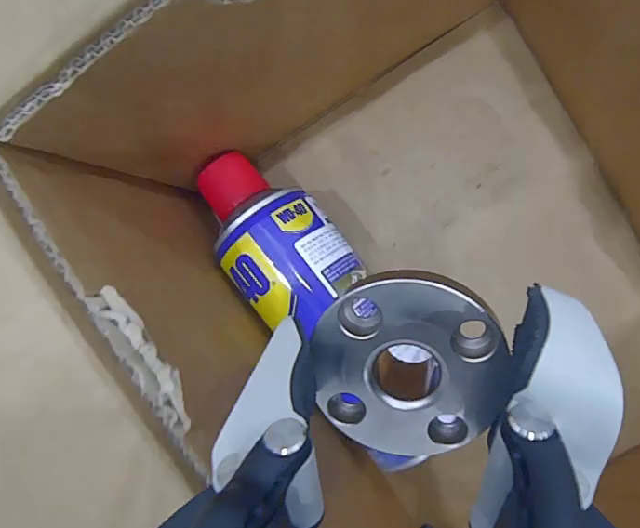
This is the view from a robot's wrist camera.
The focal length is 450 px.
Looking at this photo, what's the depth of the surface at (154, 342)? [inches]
6.7 in

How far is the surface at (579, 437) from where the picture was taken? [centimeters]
7.4 cm

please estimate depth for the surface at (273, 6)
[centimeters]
17.5 cm

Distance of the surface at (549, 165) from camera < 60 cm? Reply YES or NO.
YES

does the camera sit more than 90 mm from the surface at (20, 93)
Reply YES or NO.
YES

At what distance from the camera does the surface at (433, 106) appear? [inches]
10.9 in

